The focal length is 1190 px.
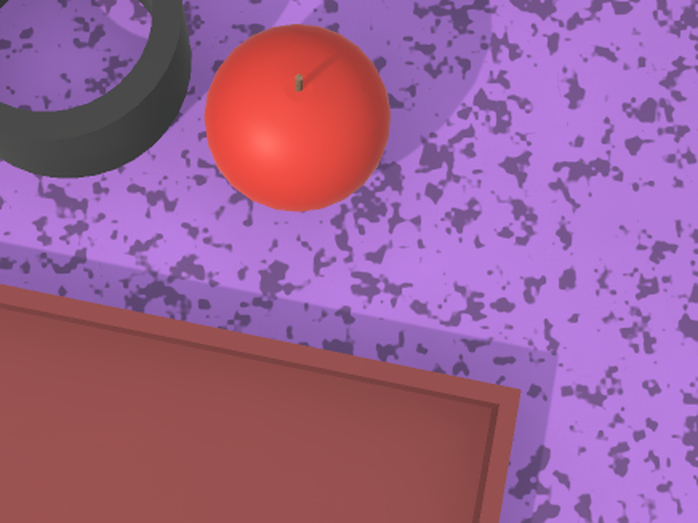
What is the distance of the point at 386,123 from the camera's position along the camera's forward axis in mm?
435

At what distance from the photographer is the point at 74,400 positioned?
446 millimetres

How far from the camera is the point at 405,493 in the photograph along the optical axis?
0.445 metres

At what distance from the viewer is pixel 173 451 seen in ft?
1.456

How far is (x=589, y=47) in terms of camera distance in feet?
1.614

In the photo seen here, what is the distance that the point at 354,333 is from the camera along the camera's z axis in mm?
461

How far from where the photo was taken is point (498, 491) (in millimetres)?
432

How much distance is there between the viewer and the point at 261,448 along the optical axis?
44.6cm

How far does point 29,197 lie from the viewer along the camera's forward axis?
46.5cm
